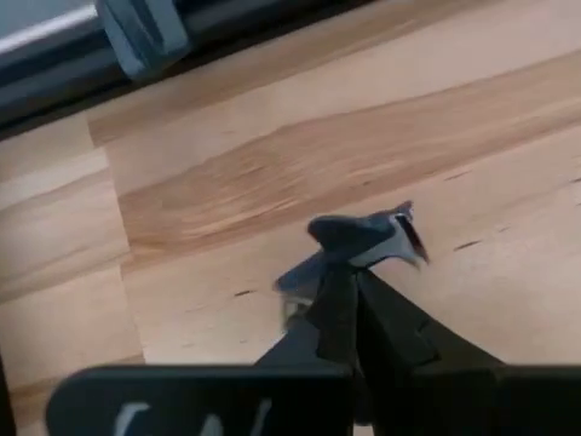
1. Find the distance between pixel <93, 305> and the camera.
roughly 15.2 cm
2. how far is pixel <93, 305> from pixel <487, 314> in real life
roughly 14.2 cm
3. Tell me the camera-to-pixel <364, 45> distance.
roughly 14.2 cm
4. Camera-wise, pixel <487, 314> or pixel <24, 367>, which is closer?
pixel <487, 314>
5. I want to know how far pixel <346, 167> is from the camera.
roughly 13.9 cm
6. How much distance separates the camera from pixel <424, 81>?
roughly 13.7 cm
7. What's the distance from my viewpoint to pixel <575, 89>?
roughly 12.7 cm
